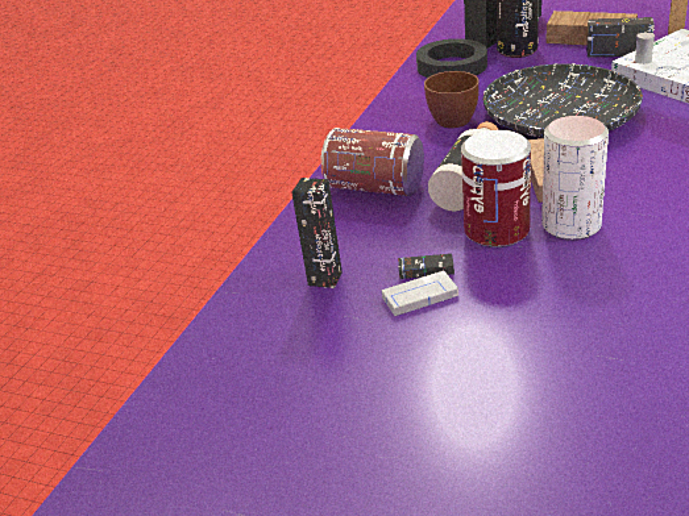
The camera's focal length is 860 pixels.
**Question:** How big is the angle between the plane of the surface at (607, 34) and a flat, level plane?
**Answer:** Roughly 90°.

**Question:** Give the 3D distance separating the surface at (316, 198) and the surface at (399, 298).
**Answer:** Roughly 5.1 inches.

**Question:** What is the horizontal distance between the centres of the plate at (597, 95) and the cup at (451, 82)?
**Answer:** Roughly 6.0 inches.

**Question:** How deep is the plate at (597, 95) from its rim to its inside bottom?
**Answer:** Roughly 1.0 inches.

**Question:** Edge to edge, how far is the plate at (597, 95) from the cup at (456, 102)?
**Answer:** Roughly 0.3 inches.

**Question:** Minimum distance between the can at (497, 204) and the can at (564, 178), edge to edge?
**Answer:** Roughly 0.6 inches.

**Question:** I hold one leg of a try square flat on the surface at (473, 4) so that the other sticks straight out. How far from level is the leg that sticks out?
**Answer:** Roughly 0°.

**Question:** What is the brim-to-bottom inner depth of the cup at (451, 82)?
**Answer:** Roughly 2.2 inches.

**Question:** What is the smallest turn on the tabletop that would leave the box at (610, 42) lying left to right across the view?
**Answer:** Roughly 10°.

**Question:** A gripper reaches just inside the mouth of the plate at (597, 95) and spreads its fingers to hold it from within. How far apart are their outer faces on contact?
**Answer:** Roughly 8.3 inches.

